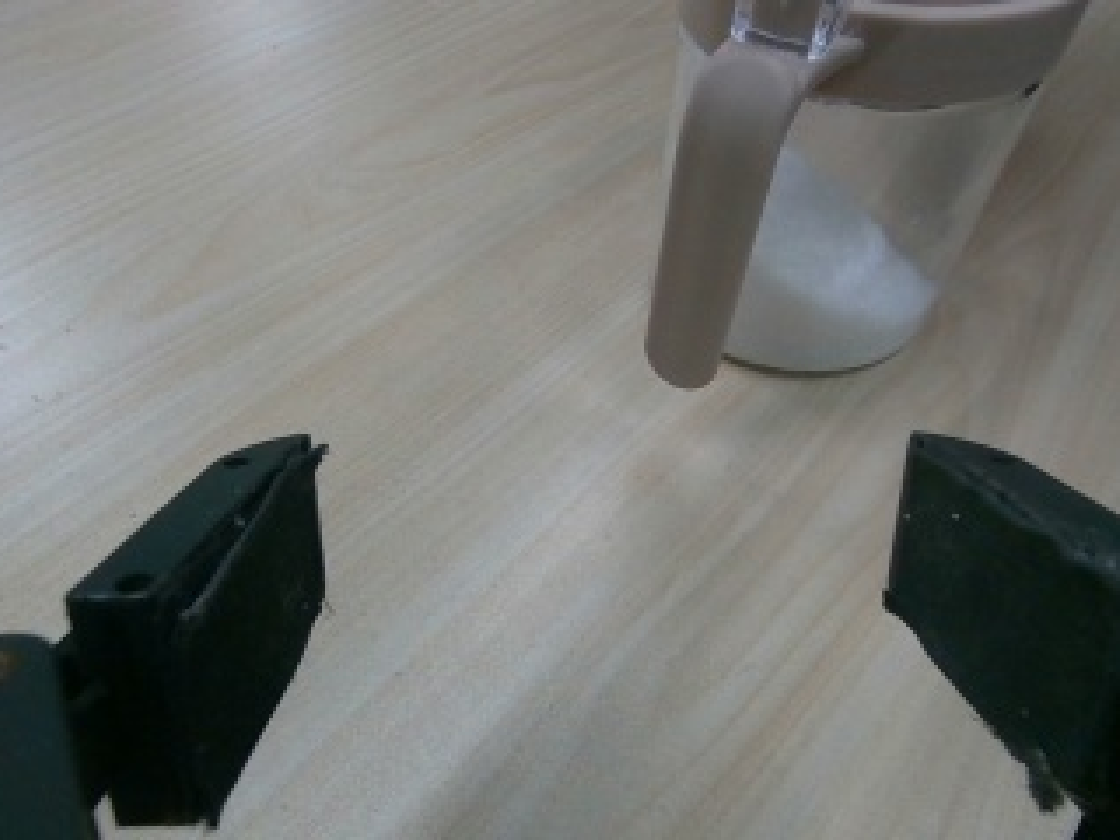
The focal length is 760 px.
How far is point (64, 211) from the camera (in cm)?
25.2
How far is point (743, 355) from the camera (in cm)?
20.1
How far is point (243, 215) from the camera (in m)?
0.250
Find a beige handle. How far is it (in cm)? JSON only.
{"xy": [754, 82], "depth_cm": 12.6}
